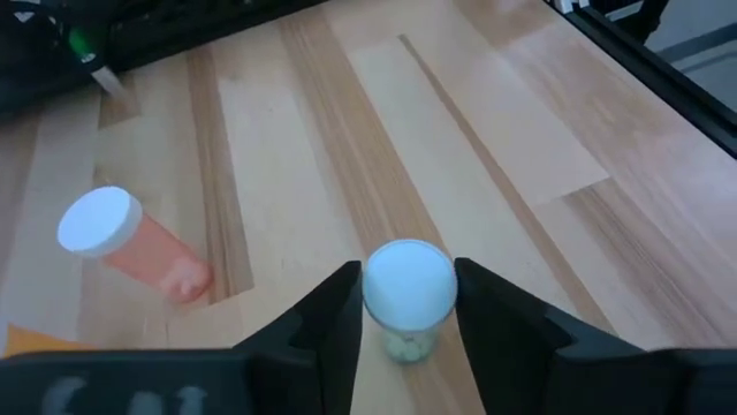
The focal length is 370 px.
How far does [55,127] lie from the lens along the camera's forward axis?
263 millimetres

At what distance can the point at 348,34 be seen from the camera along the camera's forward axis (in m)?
0.268

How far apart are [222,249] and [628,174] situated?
201 mm

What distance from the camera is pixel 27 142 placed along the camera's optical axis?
0.851ft

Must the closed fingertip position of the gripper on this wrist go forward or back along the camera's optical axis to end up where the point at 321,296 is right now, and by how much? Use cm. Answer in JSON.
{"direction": "back", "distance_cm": 2.9}

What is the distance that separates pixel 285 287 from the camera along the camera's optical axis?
172 mm

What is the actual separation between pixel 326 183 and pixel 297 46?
12.9 cm

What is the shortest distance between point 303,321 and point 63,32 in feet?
1.080

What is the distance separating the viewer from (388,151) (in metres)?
0.205

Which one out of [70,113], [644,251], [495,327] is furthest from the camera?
[70,113]

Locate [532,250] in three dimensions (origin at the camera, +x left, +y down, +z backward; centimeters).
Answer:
(-7.0, 1.7, -16.3)

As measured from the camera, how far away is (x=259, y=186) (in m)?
0.206

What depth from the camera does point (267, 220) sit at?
19.2 cm

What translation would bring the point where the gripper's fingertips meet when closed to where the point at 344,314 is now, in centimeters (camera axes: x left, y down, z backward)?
(1.6, 0.2, 3.4)

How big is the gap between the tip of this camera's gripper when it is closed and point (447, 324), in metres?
0.054

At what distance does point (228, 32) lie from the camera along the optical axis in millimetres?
289

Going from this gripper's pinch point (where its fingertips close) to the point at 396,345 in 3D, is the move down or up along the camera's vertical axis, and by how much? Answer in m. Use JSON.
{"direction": "down", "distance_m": 0.034}

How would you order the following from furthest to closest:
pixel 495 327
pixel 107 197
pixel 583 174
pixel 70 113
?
pixel 70 113 → pixel 583 174 → pixel 107 197 → pixel 495 327

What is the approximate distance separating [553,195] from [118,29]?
317mm

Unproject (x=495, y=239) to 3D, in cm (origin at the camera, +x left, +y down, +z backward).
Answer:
(-5.6, 1.3, -16.8)

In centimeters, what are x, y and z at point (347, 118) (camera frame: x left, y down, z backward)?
(1.5, -5.6, -22.3)

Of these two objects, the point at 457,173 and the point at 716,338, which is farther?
the point at 457,173

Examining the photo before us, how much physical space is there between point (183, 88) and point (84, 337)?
0.567ft

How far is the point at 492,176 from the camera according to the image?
0.186m

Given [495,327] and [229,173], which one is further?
[229,173]

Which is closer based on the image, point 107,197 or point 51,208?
point 107,197

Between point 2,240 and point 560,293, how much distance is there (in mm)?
298
